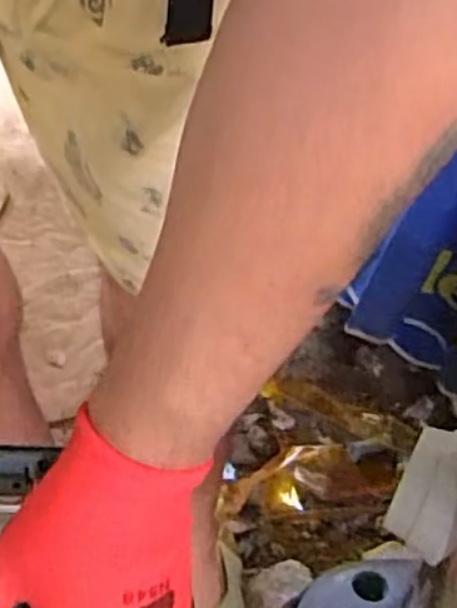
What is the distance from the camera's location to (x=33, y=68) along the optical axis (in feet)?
1.53

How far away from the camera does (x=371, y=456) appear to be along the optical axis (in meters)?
0.95

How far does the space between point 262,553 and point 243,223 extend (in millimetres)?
644

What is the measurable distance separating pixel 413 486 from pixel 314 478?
26.1 cm

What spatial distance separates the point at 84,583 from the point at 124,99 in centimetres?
25.2

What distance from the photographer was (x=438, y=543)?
527 millimetres

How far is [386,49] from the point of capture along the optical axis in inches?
9.30

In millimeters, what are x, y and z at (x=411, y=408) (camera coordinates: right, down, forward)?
(223, 130, 977)

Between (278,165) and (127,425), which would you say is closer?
(278,165)

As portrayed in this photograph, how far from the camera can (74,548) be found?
0.34m

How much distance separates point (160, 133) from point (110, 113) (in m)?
0.03

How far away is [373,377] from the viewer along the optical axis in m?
1.01

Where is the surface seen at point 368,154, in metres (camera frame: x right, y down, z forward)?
(0.042, -0.045, 0.248)

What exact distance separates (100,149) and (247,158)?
0.21 meters

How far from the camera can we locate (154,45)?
1.341 ft

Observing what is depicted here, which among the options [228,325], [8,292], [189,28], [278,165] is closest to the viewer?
[278,165]

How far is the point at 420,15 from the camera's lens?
230mm

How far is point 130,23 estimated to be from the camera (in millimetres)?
405

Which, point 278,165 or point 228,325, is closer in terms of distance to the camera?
point 278,165

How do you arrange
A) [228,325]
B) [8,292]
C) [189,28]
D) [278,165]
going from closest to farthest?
[278,165] → [228,325] → [189,28] → [8,292]

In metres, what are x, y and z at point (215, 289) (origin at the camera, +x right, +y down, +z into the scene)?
(-0.005, -0.005, 0.292)

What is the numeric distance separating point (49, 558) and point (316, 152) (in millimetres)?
216
